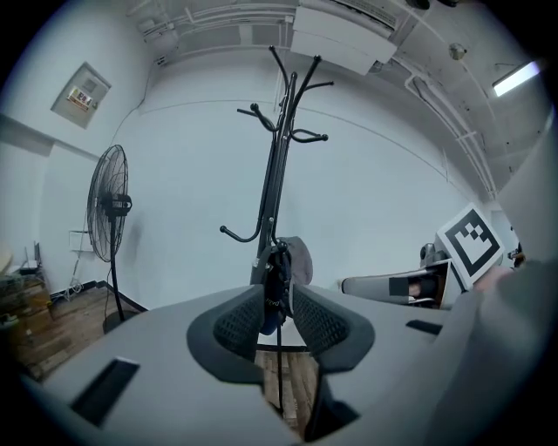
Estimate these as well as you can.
| greater camera distance (the spot at pixel (194, 148), the backpack at (292, 260)) | the spot at pixel (194, 148) |
| the spot at pixel (280, 254)/the spot at pixel (316, 156) closer to camera | the spot at pixel (280, 254) |
| depth at the spot at pixel (180, 146) | 92cm |
| line length the spot at pixel (254, 231) to the backpack at (292, 260) | 58cm |
| camera range to the spot at pixel (377, 245) | 102cm |
| distance between the spot at pixel (292, 332) and the spot at pixel (377, 245) | 105cm |
| the spot at pixel (254, 231) camera distance | 95cm |
| distance the spot at pixel (280, 254) to the spot at pixel (194, 148) | 115cm |
